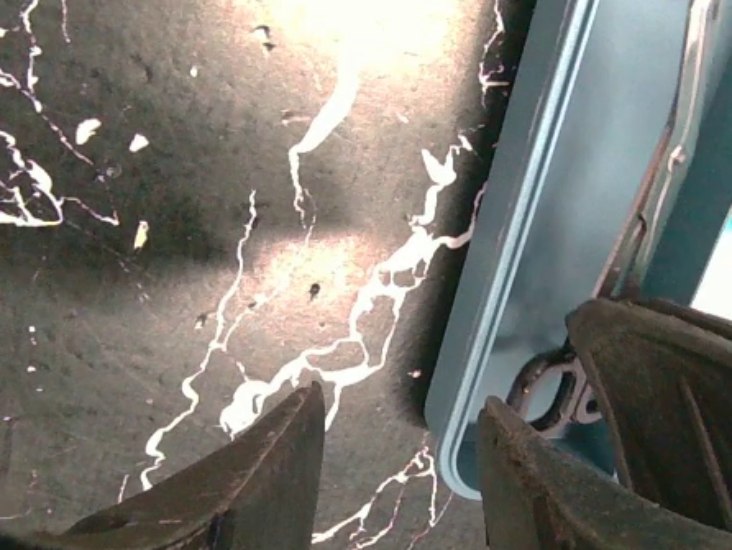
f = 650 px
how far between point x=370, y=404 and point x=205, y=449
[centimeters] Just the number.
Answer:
5.5
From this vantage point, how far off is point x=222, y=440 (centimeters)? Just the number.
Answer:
20.7
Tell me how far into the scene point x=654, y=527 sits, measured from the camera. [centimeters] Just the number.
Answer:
6.9
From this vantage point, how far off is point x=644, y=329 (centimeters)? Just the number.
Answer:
15.9
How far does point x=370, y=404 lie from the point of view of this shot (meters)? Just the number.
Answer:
0.218
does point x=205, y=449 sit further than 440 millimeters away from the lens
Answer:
no
